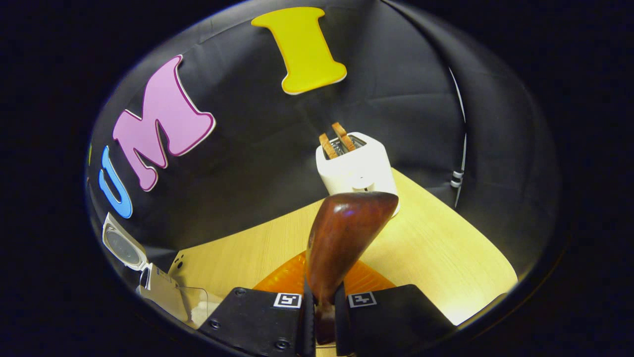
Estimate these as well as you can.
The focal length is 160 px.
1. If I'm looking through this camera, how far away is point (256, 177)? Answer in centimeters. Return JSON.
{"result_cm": 39.2}
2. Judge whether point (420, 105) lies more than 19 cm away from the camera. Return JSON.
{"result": true}
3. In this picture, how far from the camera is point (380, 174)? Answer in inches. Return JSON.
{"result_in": 9.5}
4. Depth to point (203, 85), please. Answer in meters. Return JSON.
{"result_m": 0.199}
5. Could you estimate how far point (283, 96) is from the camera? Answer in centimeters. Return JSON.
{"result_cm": 29.1}
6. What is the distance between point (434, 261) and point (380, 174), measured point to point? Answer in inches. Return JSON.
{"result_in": 7.5}
